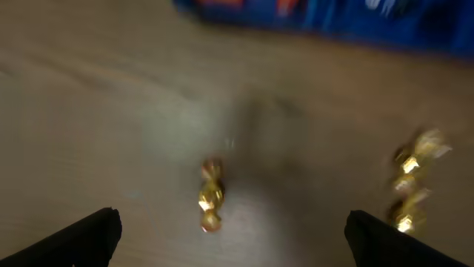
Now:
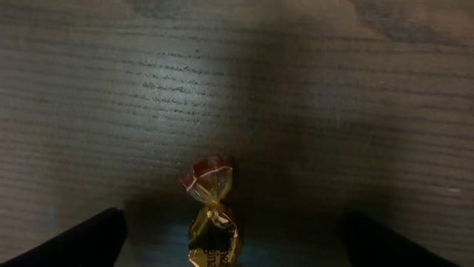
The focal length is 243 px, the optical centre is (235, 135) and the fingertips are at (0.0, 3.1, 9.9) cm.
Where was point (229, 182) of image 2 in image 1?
[219, 167]
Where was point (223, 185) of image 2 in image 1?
[216, 169]
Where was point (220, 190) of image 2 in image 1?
[214, 172]
